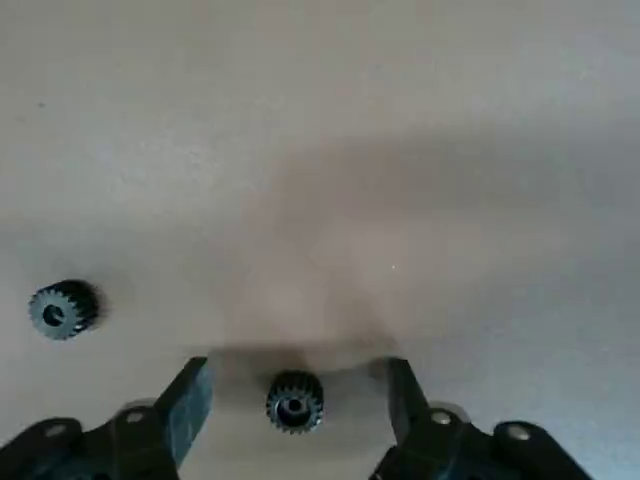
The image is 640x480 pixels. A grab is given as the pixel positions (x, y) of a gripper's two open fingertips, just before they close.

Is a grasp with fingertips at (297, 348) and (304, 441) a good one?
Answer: Yes

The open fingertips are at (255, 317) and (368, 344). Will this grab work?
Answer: No

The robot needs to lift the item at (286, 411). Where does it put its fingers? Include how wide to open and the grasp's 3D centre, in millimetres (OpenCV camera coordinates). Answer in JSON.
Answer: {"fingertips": [[243, 383], [351, 408]], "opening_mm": 44, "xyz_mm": [-10, 60, 153]}

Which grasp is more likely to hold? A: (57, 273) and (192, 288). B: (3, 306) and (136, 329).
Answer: B

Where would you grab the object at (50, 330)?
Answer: [[39, 257], [98, 353]]

